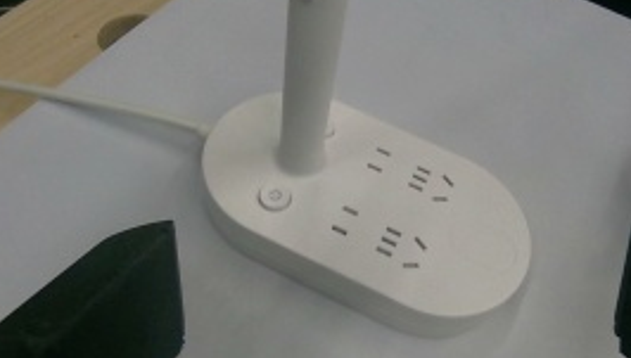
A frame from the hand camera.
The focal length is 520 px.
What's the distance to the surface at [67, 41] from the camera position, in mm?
Somewhere near 383 mm.
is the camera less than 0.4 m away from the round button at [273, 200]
Yes.
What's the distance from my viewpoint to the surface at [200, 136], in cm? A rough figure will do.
The camera is 30 cm from the surface at [200, 136].
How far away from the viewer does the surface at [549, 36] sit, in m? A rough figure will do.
0.40 m or so.
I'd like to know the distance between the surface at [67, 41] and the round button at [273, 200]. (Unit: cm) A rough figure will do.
They're about 23 cm apart.
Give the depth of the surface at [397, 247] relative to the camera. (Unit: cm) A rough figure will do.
It's 25 cm away.
